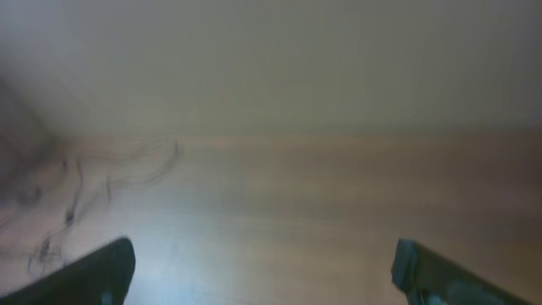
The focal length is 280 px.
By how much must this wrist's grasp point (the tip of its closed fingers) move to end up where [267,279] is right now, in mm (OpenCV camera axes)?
(-1, 162, 328)

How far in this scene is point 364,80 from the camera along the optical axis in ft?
1.767

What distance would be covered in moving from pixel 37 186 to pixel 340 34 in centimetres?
82.7

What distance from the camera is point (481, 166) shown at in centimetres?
49.0

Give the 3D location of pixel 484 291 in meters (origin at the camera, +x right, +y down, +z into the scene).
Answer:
(0.048, 0.031, 0.060)

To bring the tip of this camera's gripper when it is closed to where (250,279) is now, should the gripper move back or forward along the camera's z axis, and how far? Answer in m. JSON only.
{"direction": "forward", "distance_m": 0.333}

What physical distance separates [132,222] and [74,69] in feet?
1.434

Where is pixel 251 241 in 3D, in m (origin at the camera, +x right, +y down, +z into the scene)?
(-0.030, 0.155, 0.477)

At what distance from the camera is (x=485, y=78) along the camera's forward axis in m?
0.484

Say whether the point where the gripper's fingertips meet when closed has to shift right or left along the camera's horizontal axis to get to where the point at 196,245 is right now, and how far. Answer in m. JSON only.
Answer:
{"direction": "left", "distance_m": 0.128}

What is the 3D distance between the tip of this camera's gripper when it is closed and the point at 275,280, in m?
0.363

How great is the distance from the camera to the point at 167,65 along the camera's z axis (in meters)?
0.622

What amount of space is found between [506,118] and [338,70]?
338 millimetres

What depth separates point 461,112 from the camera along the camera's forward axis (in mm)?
540

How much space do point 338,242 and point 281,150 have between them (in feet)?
0.829

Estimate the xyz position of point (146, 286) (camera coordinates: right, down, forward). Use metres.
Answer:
(-0.201, 0.224, 0.452)

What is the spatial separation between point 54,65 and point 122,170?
32.5 cm

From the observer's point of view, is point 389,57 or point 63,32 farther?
point 63,32

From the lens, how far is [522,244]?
0.386m

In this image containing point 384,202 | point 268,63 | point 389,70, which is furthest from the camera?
point 268,63

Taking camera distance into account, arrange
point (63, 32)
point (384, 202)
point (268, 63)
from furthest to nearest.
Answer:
point (63, 32) → point (268, 63) → point (384, 202)

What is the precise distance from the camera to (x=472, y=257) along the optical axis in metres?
0.386

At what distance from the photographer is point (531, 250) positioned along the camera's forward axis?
1.244 ft

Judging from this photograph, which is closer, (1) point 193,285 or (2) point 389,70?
(1) point 193,285

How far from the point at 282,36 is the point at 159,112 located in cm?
40.2

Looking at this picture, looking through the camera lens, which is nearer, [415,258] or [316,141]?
[415,258]

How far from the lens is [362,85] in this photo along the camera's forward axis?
1.794 ft
